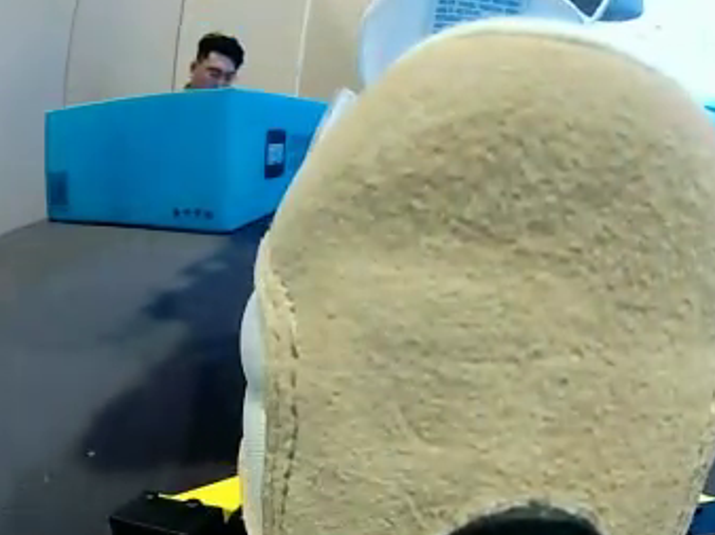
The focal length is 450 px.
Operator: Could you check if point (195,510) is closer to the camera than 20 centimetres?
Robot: Yes.
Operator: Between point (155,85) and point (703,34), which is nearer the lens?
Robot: point (703,34)
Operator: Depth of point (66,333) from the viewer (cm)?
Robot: 22.2
